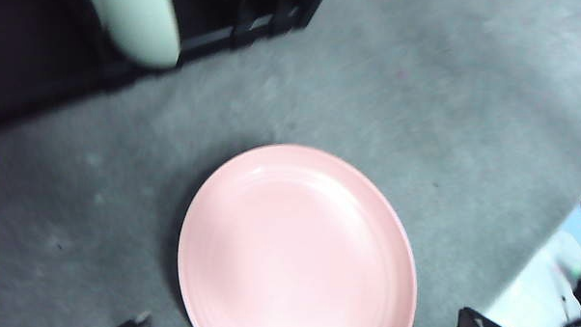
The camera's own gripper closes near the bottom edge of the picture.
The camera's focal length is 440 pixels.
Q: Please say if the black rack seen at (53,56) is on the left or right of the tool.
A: left
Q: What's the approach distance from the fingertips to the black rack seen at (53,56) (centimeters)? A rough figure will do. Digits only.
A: 26
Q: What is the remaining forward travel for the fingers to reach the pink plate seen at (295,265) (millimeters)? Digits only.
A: 220
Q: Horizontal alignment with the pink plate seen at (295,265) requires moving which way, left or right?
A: left
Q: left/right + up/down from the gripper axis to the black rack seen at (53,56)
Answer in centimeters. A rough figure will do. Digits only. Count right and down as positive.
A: -20, -7
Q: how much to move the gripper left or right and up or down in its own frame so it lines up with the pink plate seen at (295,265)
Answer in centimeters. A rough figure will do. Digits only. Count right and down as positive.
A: -1, 9
